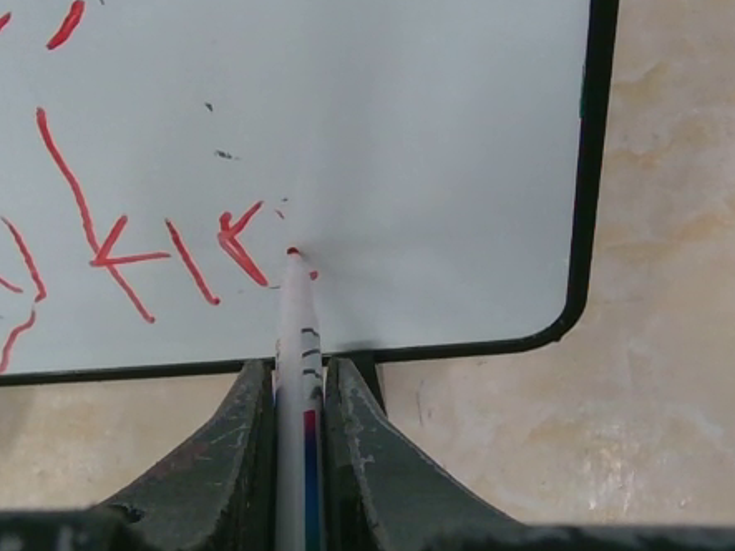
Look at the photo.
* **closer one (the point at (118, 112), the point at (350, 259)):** point at (118, 112)
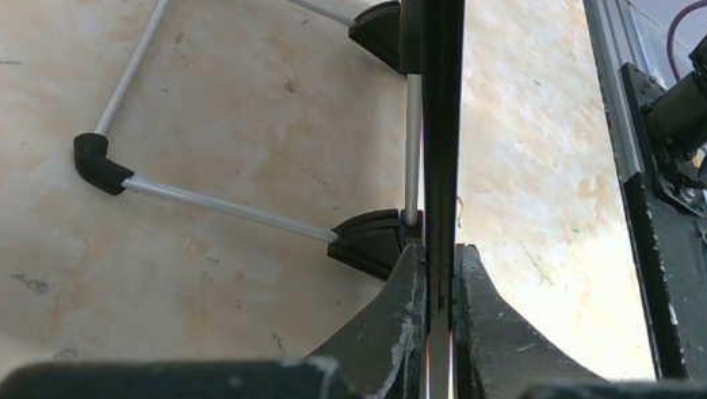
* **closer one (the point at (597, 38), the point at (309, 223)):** point at (309, 223)
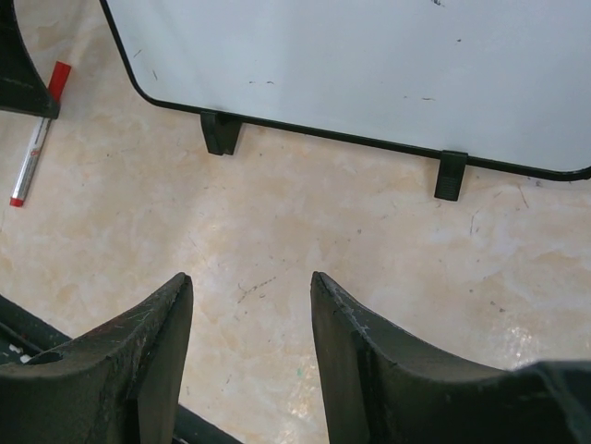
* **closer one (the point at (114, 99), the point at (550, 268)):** point at (550, 268)
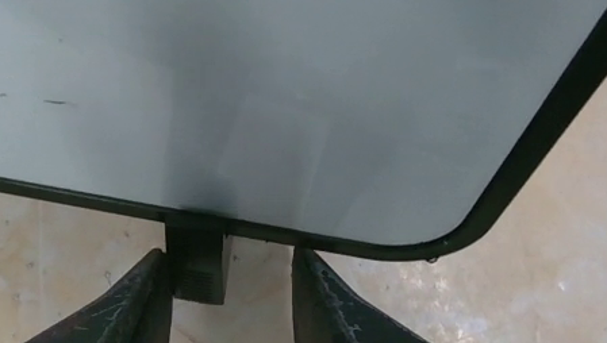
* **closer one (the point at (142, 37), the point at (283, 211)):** point at (142, 37)
